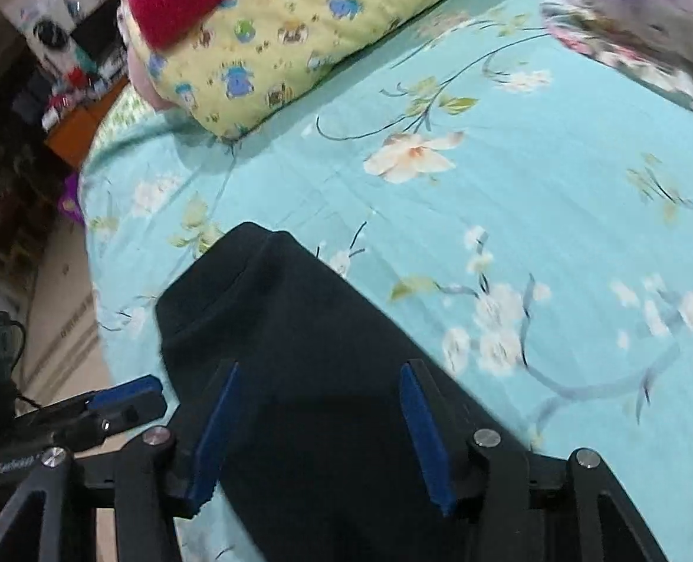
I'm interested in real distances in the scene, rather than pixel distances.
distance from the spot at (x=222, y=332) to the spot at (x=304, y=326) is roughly 0.054 meters
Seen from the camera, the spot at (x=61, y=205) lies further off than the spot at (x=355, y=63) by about 1.224 meters.
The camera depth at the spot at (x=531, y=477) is 0.068 meters.
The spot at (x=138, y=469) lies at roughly 0.060 meters from the camera.
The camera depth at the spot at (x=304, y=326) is 0.202 meters.
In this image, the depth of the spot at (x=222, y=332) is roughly 0.213 meters.
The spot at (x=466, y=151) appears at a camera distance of 0.236 meters.
